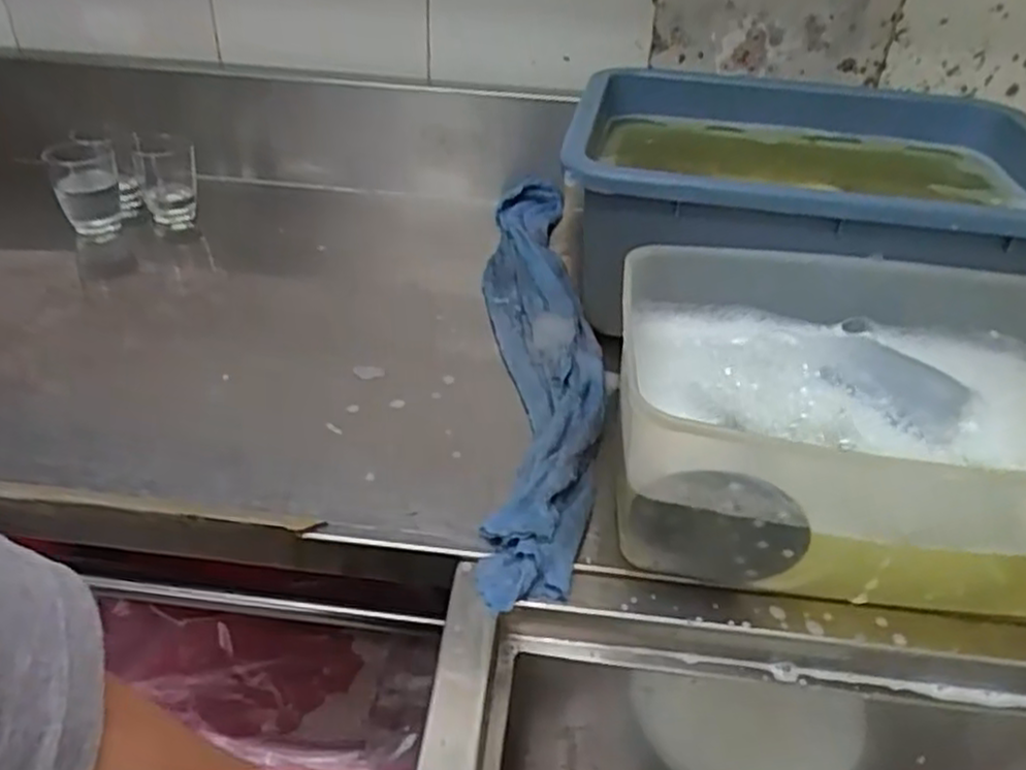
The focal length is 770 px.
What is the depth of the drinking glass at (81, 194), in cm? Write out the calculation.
Edges: (81, 142), (81, 235)
Real size ≈ 11.9 cm
Size in pixels = 235 - 142 = 93 px
Depth = focal length · real size / size in pixels = 770 · 11.9 / 93 = 98.5 cm
